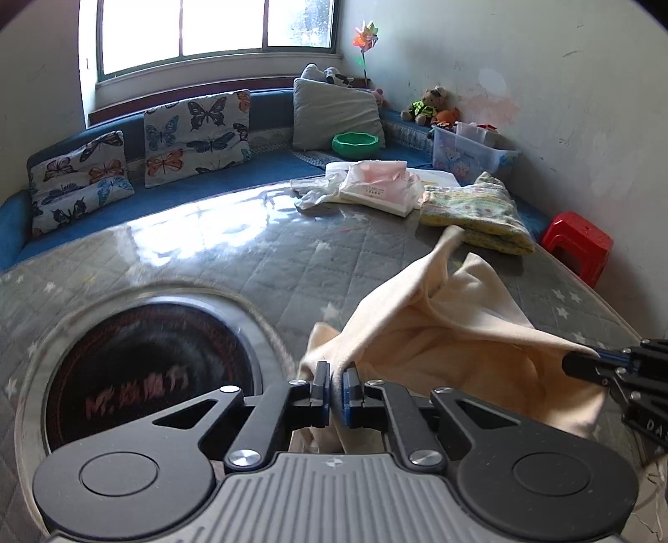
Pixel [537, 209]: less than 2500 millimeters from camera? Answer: Yes.
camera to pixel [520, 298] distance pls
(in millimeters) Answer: About 352 millimeters.
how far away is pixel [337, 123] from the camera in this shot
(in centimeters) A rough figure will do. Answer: About 170 centimeters.
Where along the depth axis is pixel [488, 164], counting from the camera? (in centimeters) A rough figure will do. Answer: About 131 centimeters.
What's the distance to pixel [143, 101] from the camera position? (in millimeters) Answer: About 1411 millimeters.
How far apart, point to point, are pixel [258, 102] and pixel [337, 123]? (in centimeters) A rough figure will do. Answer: About 50 centimeters.
